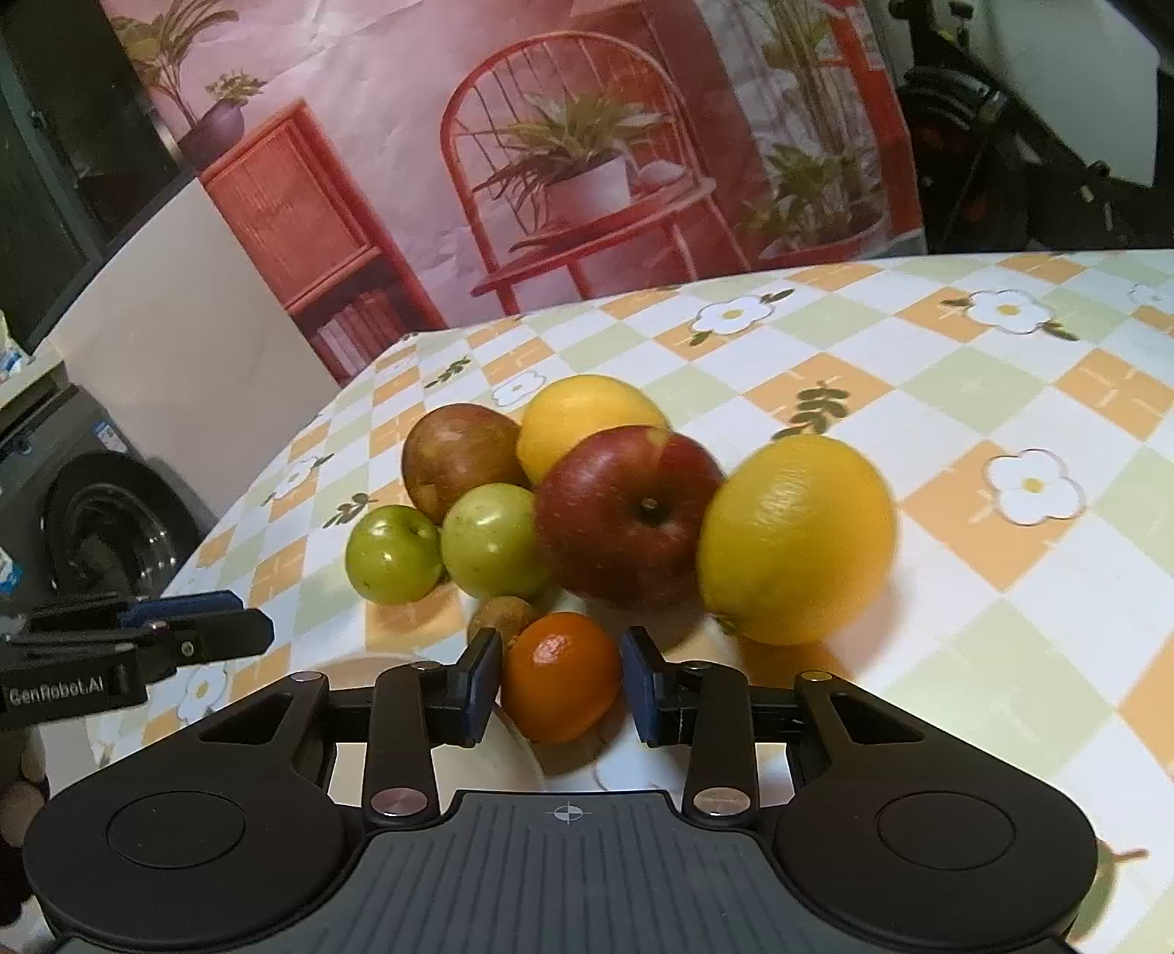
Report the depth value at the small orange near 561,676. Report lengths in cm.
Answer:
approximately 13.2 cm
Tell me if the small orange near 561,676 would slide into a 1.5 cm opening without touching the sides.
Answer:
no
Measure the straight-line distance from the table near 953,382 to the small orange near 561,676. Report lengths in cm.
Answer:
approximately 21.5 cm
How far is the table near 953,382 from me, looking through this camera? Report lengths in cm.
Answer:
approximately 19.9 cm
